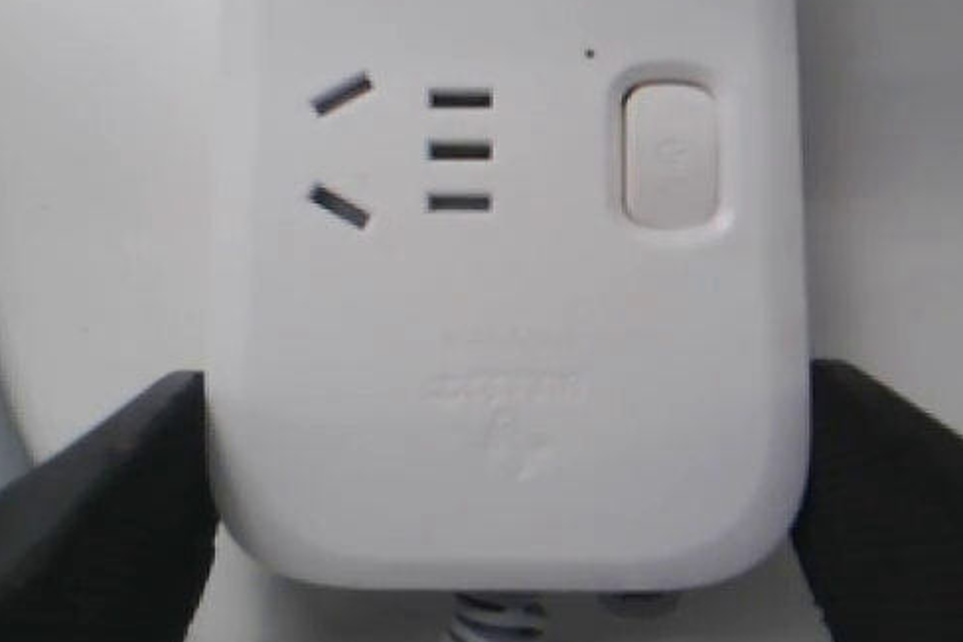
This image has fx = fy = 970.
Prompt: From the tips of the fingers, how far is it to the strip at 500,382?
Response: 0.7 inches.

